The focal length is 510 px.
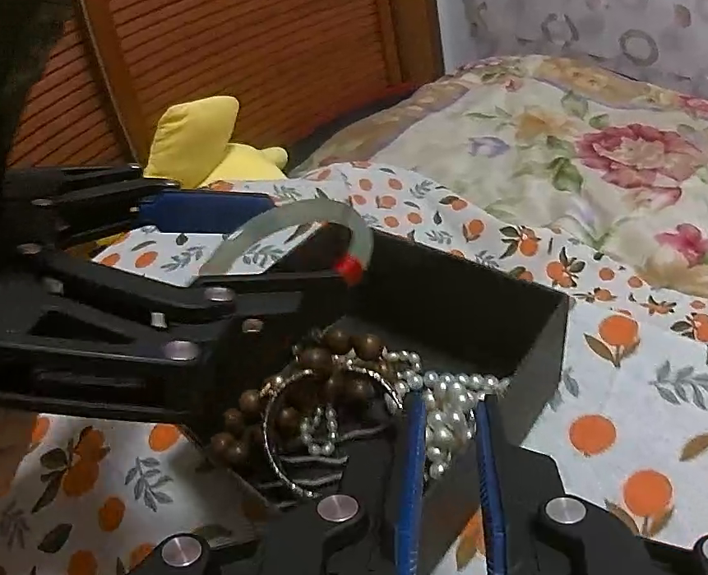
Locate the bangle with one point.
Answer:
[289, 225]

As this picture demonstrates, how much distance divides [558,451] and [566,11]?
6.578 feet

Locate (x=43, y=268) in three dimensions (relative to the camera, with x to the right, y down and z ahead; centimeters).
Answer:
(-8.7, -0.5, 12.2)

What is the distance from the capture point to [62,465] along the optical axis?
0.25 metres

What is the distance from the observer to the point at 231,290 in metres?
0.14

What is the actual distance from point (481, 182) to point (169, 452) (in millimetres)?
753

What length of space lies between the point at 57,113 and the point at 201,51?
291 millimetres

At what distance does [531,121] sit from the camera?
39.45 inches

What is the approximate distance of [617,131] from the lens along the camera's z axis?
0.94 meters

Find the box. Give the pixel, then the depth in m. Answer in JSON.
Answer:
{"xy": [478, 308], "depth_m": 0.211}

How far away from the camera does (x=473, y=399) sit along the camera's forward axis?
19.1cm

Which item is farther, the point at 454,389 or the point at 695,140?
the point at 695,140

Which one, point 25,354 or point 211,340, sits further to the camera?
point 211,340

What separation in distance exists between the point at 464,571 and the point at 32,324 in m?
0.16

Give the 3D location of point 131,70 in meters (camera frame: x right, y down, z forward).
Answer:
(-0.403, -0.367, 0.765)

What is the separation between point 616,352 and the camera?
21.8cm

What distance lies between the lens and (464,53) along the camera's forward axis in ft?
6.91

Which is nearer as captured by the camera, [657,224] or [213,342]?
[213,342]

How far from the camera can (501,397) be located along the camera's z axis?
15.3cm
